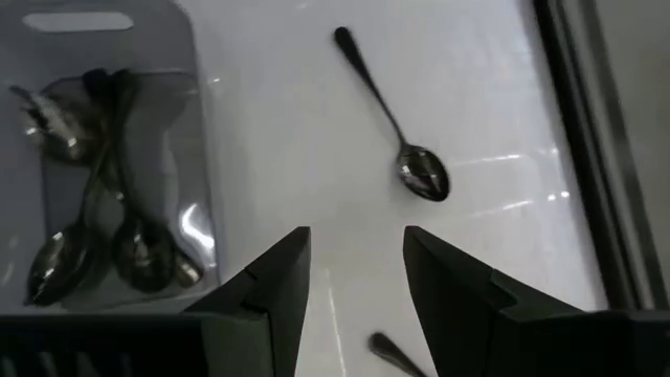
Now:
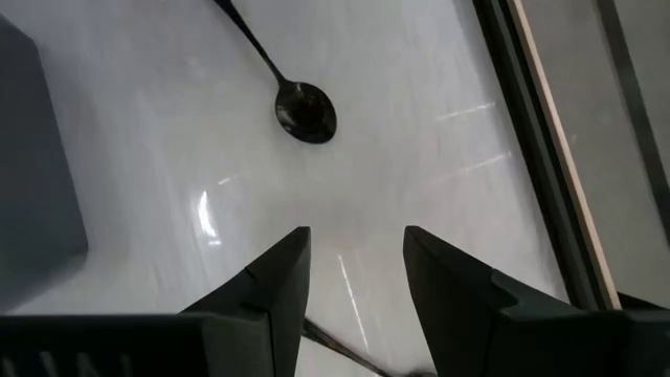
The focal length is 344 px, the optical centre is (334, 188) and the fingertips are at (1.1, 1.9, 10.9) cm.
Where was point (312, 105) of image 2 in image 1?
[429, 168]
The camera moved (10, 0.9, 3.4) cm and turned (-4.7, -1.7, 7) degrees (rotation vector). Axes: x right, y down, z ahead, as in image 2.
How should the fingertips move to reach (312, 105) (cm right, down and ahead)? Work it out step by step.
Match in image 1: (429, 168)
Lens distortion: small
Without the rotation = (429, 168) rotated by (4.7, 1.7, -7) degrees = (436, 127)
Disparity in x = 436 − 312 = 124 px
Pixels from centre = 436 − 334 = 102 px
Depth = (focal length × move right − pixels from centre × move ahead) ÷ disparity = (344 × 10 − 102 × 3.4) ÷ 124 = (3440 − 346.8) ÷ 124 = 3093.2 ÷ 124 = 24.9 cm
Right of the camera = (x − centre x) × depth ÷ focal length = (312 − 334) × 24.9 ÷ 344 = -1.6 cm
Down from the camera = (y − centre y) × depth ÷ focal length = (105 − 188) × 24.9 ÷ 344 = -6.0 cm
Offset = (right, down, depth) − fingertips = (-1.6, -6.0, 24.9) − (1.1, 1.9, 10.9) = (-2.7, -7.9, 14.0) cm
Between the fingers? no
